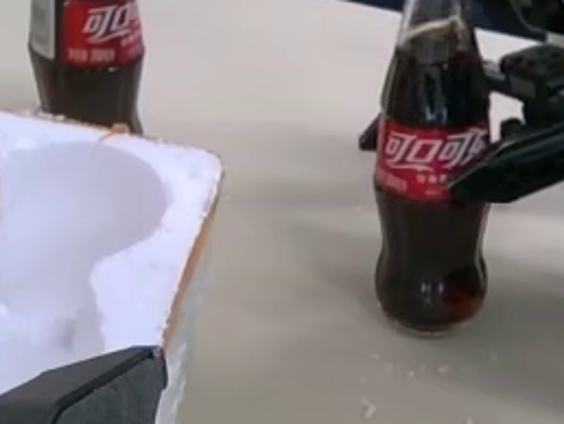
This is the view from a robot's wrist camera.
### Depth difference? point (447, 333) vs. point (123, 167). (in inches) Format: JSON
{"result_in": 3.3}

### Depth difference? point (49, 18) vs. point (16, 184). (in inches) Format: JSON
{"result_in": 4.2}

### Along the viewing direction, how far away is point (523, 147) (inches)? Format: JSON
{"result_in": 15.1}

